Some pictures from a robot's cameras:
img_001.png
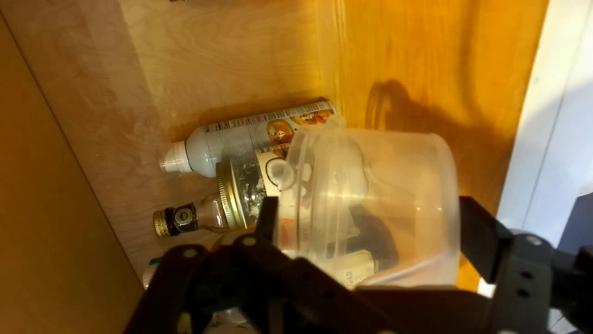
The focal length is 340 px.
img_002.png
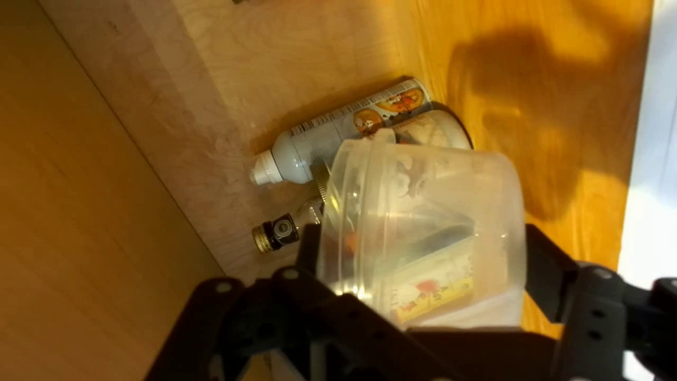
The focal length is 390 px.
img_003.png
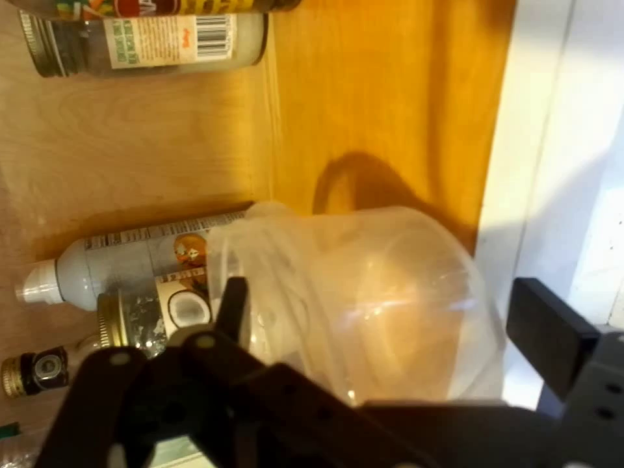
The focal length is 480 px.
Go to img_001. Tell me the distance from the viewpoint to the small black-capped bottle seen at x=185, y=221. I'd estimate 0.366 metres.
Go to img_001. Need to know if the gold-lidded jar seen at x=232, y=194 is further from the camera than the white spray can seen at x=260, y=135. no
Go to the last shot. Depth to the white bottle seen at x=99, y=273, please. It's about 0.335 metres away.
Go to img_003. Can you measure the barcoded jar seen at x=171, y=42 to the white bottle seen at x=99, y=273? Looks like 0.168 metres.
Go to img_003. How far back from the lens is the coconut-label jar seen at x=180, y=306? 0.303 metres from the camera.
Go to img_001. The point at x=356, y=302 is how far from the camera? It's roughly 0.079 metres from the lens.
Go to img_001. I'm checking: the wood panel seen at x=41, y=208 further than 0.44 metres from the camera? no
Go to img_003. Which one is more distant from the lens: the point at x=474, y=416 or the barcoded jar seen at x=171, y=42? The barcoded jar seen at x=171, y=42 is the more distant one.
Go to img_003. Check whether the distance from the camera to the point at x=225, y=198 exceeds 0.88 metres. no
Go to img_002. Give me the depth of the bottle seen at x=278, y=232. That's 0.400 metres.
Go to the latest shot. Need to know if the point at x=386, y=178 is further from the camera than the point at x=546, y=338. yes
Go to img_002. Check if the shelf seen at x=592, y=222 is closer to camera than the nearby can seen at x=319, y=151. yes
